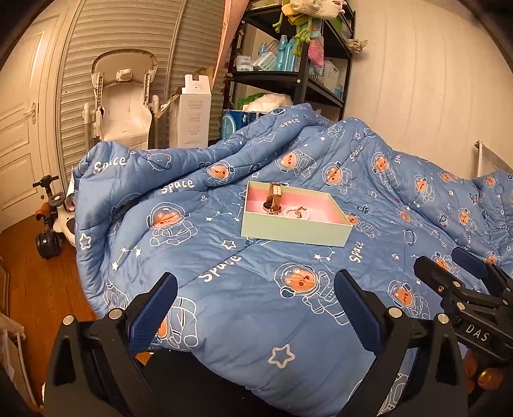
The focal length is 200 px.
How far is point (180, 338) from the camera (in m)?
0.179
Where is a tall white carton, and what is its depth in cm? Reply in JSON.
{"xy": [194, 115], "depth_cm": 60.9}
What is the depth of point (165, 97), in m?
1.220
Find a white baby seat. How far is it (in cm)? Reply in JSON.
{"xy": [125, 99], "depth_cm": 94.6}
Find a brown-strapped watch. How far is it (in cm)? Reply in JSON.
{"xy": [274, 200], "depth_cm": 40.4}
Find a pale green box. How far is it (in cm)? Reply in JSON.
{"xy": [295, 229], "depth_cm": 33.0}
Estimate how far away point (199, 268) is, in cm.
24.7
